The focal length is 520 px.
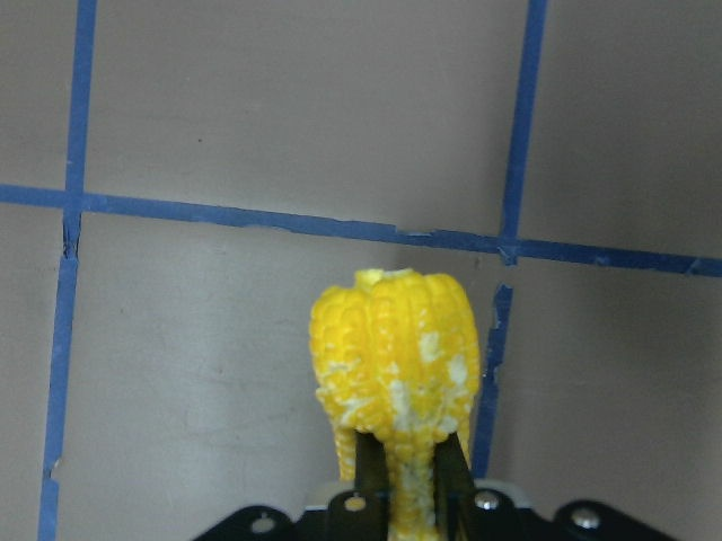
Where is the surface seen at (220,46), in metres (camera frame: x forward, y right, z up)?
(0.279, -0.077, 0.121)

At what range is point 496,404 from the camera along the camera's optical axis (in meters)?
0.29

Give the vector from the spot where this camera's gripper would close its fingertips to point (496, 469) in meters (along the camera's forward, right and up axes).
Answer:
(0.137, 0.063, -0.054)

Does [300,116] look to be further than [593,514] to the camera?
Yes

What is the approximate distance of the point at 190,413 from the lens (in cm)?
29.3

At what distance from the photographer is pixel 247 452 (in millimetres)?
295

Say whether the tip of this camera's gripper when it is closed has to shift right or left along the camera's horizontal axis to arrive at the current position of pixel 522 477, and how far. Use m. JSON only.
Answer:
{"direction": "right", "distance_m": 0.078}

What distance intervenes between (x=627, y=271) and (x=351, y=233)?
15.4 centimetres

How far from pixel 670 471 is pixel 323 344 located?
25.7cm

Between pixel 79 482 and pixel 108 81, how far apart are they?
8.79 inches

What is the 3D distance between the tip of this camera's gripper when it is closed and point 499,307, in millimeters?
149

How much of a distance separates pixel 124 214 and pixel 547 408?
0.845 feet

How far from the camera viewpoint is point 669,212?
0.29 m

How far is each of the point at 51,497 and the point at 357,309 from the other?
25.8 cm

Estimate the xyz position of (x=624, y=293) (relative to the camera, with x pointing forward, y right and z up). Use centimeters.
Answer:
(29.0, 14.4, -1.2)

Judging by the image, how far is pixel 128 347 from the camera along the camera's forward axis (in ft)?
0.95

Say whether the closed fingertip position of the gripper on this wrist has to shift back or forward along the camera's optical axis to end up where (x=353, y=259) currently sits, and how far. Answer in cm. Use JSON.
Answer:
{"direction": "forward", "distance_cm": 12.7}

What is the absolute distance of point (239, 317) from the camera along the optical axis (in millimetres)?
289

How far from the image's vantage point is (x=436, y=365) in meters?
0.14

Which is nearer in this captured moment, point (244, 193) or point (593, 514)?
point (593, 514)

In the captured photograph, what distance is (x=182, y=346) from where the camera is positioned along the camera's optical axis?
29.0 cm

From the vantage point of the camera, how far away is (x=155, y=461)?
0.966ft

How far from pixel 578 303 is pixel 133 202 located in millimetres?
250

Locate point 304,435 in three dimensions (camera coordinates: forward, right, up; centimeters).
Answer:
(29.4, -3.4, -9.2)

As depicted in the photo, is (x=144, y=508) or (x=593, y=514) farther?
(x=144, y=508)
